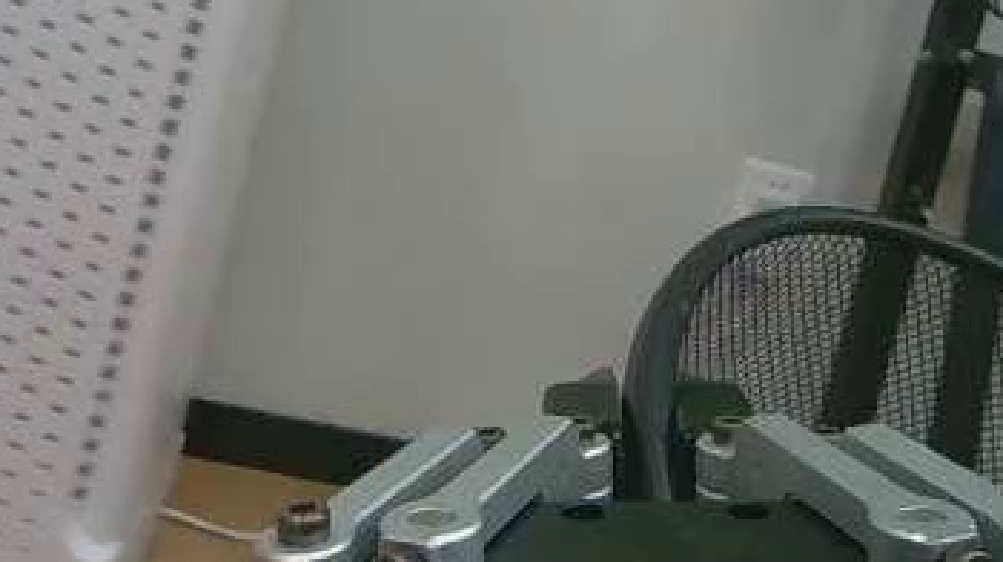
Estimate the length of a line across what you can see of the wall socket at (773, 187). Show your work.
True size ≈ 8.1 cm
Endpoints: (737, 187), (812, 187)
Apparent size = 812 − 737 = 75 px
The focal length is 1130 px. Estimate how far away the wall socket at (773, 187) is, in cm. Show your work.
Distance = focal length × true size ÷ apparent size = 1130 × 8.1 ÷ 75 = 122.0 cm
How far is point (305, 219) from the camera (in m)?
1.132
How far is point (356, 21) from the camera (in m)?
1.124
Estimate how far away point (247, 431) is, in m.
1.130
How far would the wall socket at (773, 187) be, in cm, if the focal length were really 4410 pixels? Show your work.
Distance = focal length × true size ÷ apparent size = 4410 × 8.1 ÷ 75 = 476.3 cm
